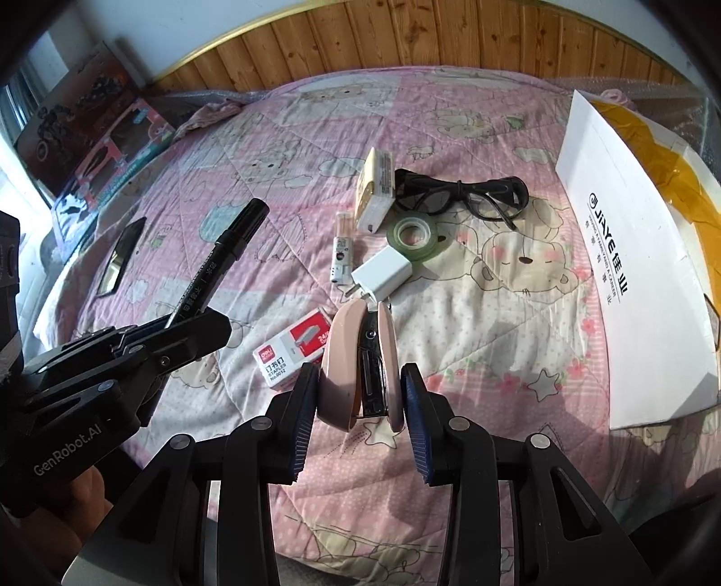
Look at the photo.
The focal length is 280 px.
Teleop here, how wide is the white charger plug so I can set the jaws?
Around 1.8 in.

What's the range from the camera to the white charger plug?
Around 8.7 in.

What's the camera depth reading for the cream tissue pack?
Around 8.8 in.

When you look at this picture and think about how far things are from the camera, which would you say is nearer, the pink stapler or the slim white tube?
The pink stapler.

